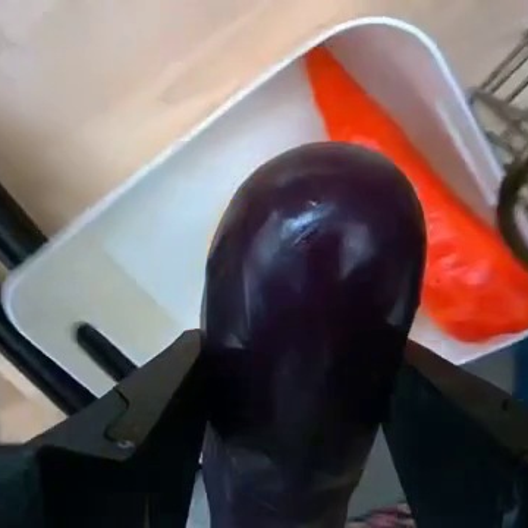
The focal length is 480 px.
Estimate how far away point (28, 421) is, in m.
0.372
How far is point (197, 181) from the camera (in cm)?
25.6
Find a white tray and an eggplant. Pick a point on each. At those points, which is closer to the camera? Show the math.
White tray: at (134, 257), depth ≈ 28.4 cm
Eggplant: at (311, 294), depth ≈ 7.6 cm
Compare the depths: 7.6 < 28.4
Closer: eggplant
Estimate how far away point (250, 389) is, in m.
0.086
